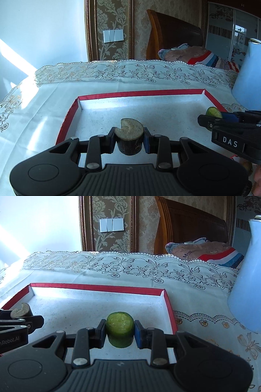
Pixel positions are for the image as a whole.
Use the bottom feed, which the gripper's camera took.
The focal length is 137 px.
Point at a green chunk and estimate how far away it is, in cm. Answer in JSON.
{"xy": [120, 329], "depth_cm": 12.1}
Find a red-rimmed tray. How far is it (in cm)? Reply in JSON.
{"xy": [97, 287], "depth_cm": 26.9}
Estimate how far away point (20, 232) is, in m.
0.626
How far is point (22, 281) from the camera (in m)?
0.368
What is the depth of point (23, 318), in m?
0.134
